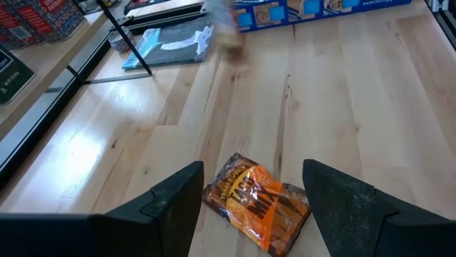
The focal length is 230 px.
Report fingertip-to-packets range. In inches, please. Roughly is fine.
6 inches
